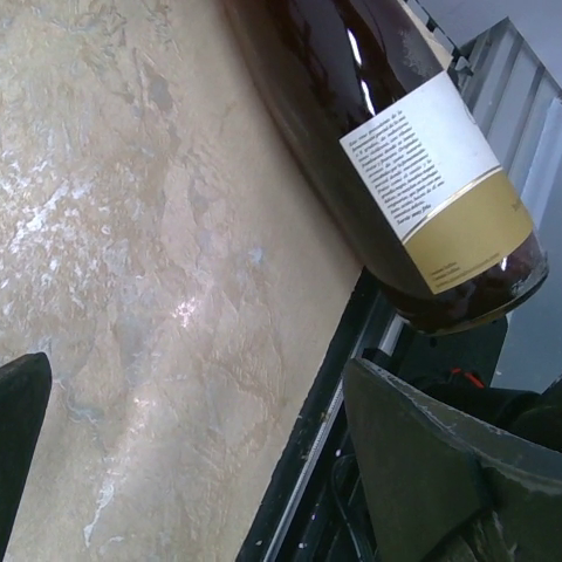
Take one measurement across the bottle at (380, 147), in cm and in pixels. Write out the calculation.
Physical size ≈ 7.3 cm
Endpoints: (314, 186), (461, 101)
Size in the image = √((461 − 314)² + (186 − 101)²) = 170 px
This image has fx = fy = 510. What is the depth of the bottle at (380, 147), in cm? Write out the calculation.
Distance from the camera = focal length × physical size ÷ size in the image = 510 × 7.3 ÷ 170 = 21.9 cm
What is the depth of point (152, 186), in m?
0.23
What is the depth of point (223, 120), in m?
0.25
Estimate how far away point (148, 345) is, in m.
0.22
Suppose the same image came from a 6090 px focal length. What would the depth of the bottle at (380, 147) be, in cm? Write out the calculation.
Distance from the camera = focal length × physical size ÷ size in the image = 6090 × 7.3 ÷ 170 = 261.5 cm
